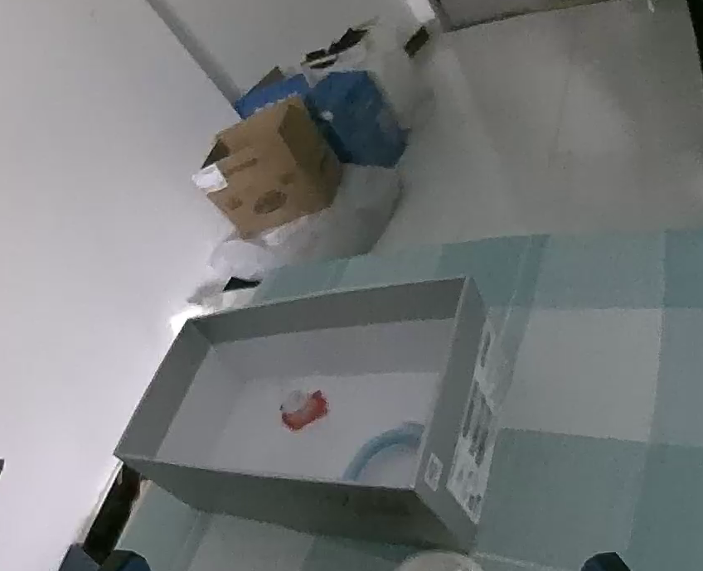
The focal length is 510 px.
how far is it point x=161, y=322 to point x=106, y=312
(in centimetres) ~14.0 centimetres
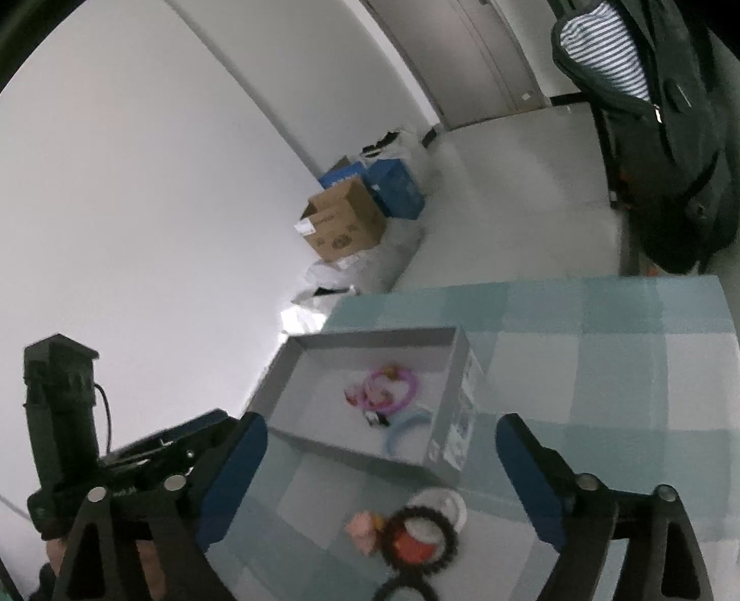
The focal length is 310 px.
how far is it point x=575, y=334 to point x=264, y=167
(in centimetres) ~118.1 centimetres
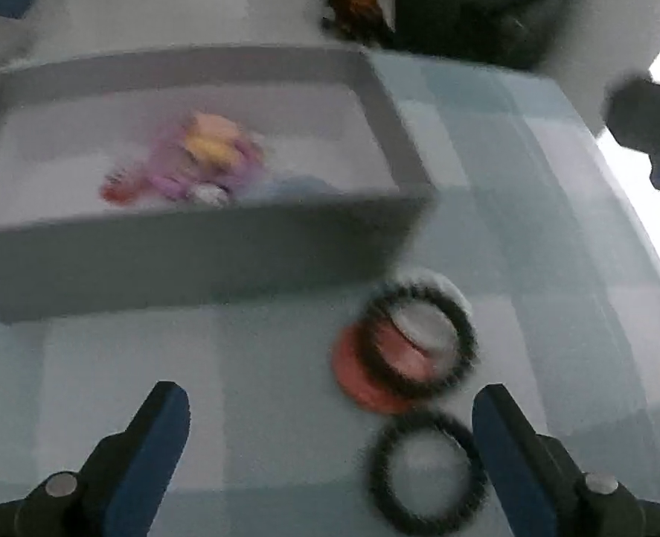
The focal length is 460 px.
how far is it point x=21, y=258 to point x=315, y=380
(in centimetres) ~11.7 centimetres
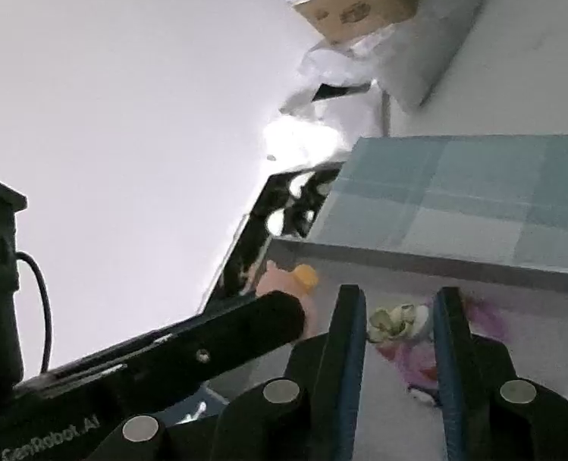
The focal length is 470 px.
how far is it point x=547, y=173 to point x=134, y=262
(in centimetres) ~90.4 centimetres
